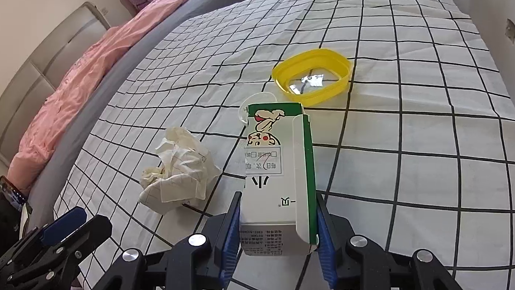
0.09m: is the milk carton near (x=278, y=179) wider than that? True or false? False.
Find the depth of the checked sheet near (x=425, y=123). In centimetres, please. Approximately 15.0cm.
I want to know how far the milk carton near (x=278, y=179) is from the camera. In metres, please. Approximately 0.113m.
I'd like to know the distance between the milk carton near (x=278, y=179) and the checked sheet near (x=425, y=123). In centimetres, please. Approximately 12.6cm.
